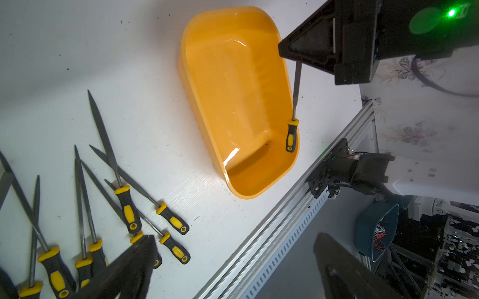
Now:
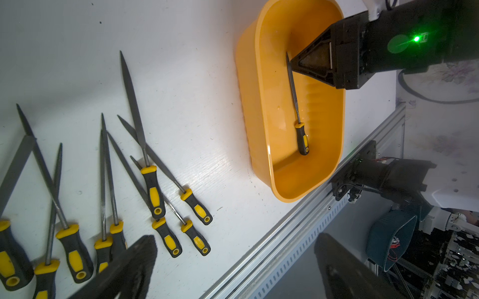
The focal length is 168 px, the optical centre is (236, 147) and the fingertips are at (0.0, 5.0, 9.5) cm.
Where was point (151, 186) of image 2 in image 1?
[125, 204]
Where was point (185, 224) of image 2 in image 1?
[162, 236]
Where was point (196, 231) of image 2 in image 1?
[175, 242]
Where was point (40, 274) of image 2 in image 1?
[25, 296]
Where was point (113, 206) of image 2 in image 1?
[91, 227]
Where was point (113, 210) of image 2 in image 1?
[91, 230]
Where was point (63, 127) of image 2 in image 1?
[39, 161]
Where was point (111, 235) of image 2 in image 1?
[91, 254]
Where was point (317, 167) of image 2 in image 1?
[279, 162]
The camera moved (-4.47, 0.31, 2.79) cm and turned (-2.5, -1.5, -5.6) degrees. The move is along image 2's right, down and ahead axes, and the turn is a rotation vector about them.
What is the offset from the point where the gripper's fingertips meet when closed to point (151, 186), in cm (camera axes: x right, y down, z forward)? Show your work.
Same point in image 1: (125, 204)
Lens distortion: small
Corrected for the turn = (125, 204) rotated by (2.5, 1.5, 5.6) degrees = (128, 185)
Shift in x = 128 - 151 = -23 px
Pixels from centre = 128 - 236 = -108 px
Depth = (focal length * move right - pixels from centre * move ahead) / shift = (168 * (-4.47) - (-108) * 2.79) / (-23) = (-750.96 - (-301.32)) / (-23) = -449.64 / (-23) = 19.5 cm
Right of the camera ~ -9.9 cm
Down from the camera ~ 4.3 cm
Offset = (right, down, depth) - fingertips = (-9.9, 4.3, 19.5) - (0.0, 5.0, 9.5) = (-9.9, -0.7, 10.0) cm
Is that point where the fingertips would close? no
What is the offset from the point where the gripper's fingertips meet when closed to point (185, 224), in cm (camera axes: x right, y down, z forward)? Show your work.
Same point in image 1: (162, 236)
Lens distortion: small
Corrected for the turn = (162, 236) rotated by (2.5, 1.5, 5.6) degrees = (161, 219)
Shift in x = 161 - 185 = -24 px
Pixels from centre = 161 - 236 = -75 px
Depth = (focal length * move right - pixels from centre * move ahead) / shift = (168 * (-4.47) - (-75) * 2.79) / (-24) = (-750.96 - (-209.25)) / (-24) = -541.71 / (-24) = 22.6 cm
Right of the camera ~ -7.0 cm
Down from the camera ~ 9.8 cm
Offset = (right, down, depth) - fingertips = (-7.0, 9.8, 22.6) - (0.0, 5.0, 9.5) = (-7.0, 4.8, 13.1) cm
Is that point where the fingertips would close? no
